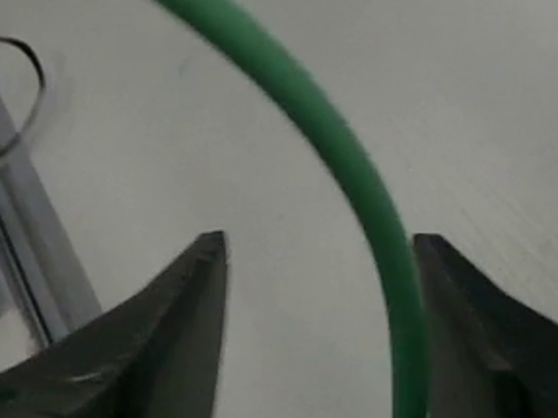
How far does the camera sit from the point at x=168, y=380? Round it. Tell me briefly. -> From the lens, the point at x=168, y=380 is about 10 cm away.
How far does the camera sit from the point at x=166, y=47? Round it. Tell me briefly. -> From the lens, the point at x=166, y=47 is about 51 cm away.
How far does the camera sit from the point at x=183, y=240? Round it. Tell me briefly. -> From the lens, the point at x=183, y=240 is about 44 cm away.
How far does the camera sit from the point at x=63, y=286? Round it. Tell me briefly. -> From the lens, the point at x=63, y=286 is about 46 cm away.
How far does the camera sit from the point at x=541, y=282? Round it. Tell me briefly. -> From the lens, the point at x=541, y=282 is about 36 cm away.
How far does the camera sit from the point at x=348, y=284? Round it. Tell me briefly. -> From the lens, the point at x=348, y=284 is about 40 cm away.
